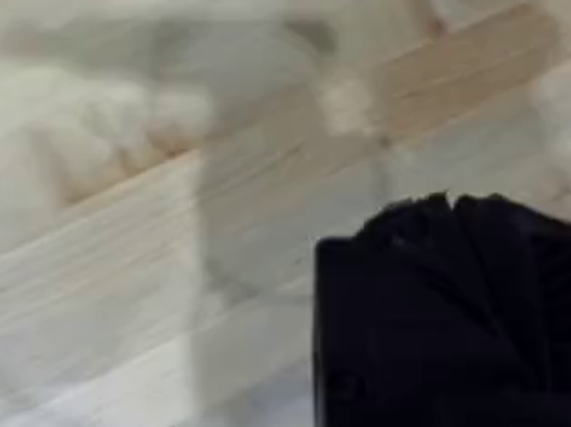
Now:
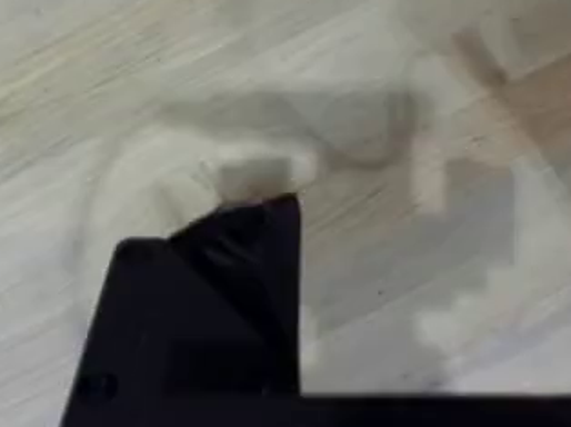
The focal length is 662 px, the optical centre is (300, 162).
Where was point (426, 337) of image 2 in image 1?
hidden
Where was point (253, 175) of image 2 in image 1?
[152, 122]
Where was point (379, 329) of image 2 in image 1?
[288, 303]
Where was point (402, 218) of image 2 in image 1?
[321, 180]
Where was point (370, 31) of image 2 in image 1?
out of view
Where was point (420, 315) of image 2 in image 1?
hidden
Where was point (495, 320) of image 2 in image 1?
hidden
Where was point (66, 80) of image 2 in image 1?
out of view
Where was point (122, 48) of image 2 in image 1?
out of view
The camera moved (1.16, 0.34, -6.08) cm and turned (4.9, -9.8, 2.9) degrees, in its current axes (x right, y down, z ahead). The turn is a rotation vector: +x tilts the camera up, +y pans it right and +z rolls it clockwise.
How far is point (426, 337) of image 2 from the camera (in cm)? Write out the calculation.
In image 1: hidden, so can't triangulate
Depth: about 43.2 cm
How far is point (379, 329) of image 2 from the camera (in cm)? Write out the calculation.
In image 1: (288, 303)
Lens distortion: small
Without the rotation = (288, 303) rotated by (-4.9, 9.8, -2.9) degrees = (412, 363)
Shift in y = 363 - 329 = 34 px
Pixels from centre = 363 - 162 = 201 px
Depth = (focal length * move down - pixels from centre * move ahead) / shift = (662 * 0.34 - 201 * (-6.08)) / 34 = (225.08 - (-1222.08)) / 34 = 1447.16 / 34 = 42.6 cm
